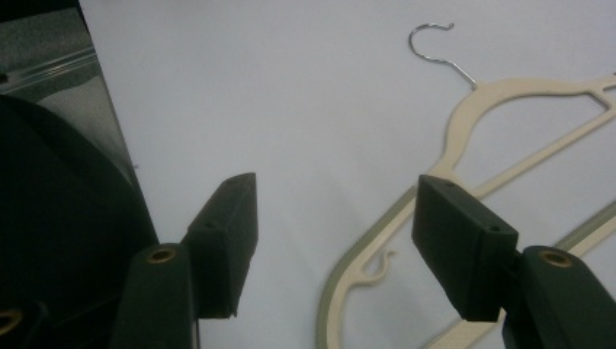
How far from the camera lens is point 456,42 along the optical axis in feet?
0.905

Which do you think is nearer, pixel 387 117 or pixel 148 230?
pixel 148 230

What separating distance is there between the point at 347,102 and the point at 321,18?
0.337 feet

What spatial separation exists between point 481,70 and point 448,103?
51mm

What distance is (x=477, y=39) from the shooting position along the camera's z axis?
0.278 m

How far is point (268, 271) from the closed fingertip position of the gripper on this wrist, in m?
0.092

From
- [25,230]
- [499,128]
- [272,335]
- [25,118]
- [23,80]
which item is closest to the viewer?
[272,335]

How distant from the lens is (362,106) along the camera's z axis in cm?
24.1

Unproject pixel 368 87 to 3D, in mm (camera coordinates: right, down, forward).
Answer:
(48, -69, 251)

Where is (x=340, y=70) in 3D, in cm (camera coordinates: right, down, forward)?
(2.7, -8.5, 25.9)

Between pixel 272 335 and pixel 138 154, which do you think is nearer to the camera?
pixel 272 335

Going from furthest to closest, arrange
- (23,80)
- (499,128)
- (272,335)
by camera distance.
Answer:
1. (23,80)
2. (499,128)
3. (272,335)

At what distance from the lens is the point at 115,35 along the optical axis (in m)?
0.278

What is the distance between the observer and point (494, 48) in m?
0.272

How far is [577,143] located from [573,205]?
53 mm

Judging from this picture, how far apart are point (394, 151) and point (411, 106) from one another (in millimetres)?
45

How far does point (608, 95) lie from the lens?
0.801 ft

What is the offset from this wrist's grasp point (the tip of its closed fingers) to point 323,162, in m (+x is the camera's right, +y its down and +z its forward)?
(0.002, -0.015, 0.106)

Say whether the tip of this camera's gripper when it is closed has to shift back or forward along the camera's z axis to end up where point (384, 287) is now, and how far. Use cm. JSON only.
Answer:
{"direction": "forward", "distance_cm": 6.5}

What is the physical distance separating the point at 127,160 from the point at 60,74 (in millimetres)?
1279

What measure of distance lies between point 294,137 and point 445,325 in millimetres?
149

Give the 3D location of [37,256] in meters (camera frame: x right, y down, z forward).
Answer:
(-0.165, 0.050, 0.191)

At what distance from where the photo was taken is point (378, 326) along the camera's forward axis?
168 millimetres

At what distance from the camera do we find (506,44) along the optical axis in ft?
0.902

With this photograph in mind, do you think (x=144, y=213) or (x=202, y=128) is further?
(x=202, y=128)

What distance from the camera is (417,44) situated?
27.5cm

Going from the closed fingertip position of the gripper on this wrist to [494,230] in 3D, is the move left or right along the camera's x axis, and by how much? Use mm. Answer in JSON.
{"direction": "right", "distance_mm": 34}
